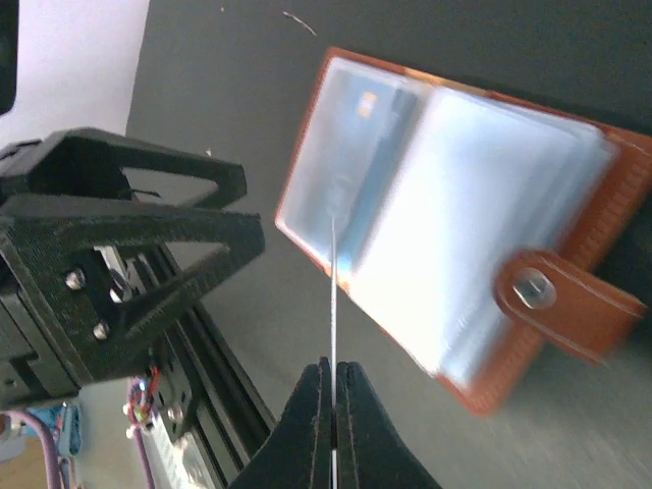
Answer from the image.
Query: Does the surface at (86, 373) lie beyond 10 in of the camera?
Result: No.
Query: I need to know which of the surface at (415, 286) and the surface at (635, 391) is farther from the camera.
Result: surface at (415, 286)
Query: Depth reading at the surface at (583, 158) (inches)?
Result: 4.5
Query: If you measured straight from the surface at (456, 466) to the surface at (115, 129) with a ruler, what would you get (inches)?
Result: 23.0
